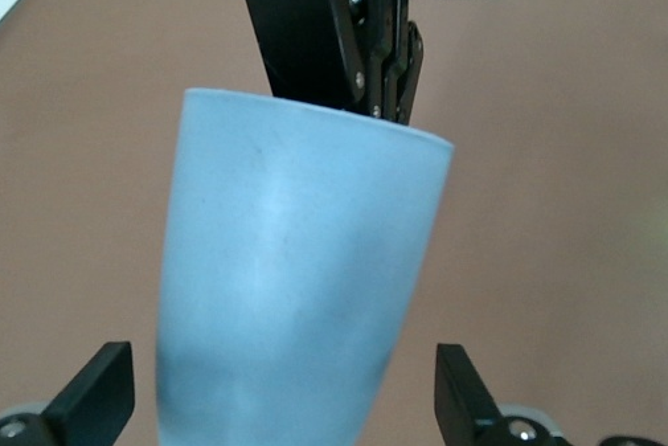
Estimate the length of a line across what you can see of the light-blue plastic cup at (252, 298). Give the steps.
Physical size ≈ 7.1 cm
Opposite edges: (162, 283), (400, 323)
Size in pixels = √((400 - 162)² + (323 - 283)²) = 241 px
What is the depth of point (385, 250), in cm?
13.8
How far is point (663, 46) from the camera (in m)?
0.738
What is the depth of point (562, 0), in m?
0.748
